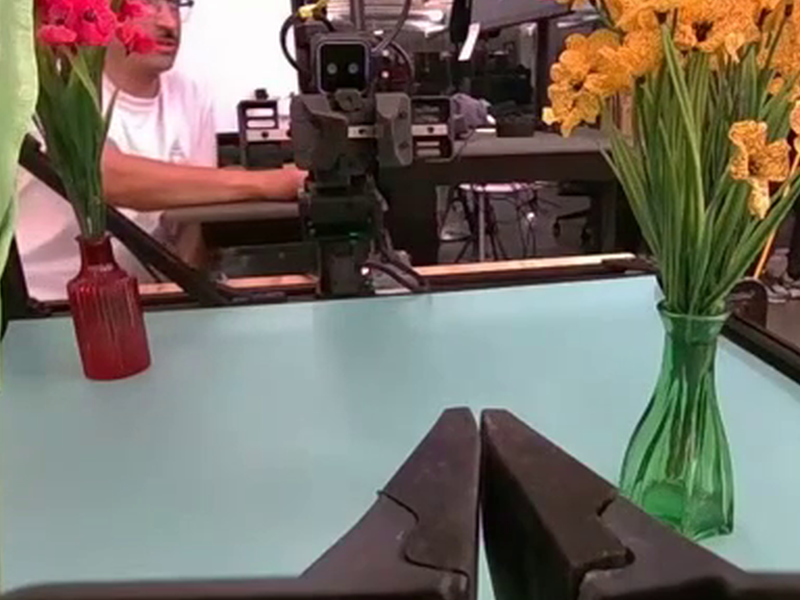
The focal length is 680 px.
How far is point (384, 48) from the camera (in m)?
0.591
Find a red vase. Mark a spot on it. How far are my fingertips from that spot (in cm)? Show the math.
Where the fingertips would meet: pixel (490, 436), depth ≈ 10.9 cm
Red vase: pixel (105, 309), depth ≈ 57.6 cm
Ahead = object depth - fingertip depth = 57.6 - 10.9 = 46.7 cm
Right of the fingertips ≈ -28.3 cm
Down from the fingertips ≈ -2.8 cm
Straight-line distance = sqrt(ahead^2 + right^2 + down^2) = sqrt(46.7^2 + (-28.3)^2 + (-2.8)^2) = 54.7 cm
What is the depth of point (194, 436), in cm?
49.8
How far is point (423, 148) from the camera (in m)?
0.619
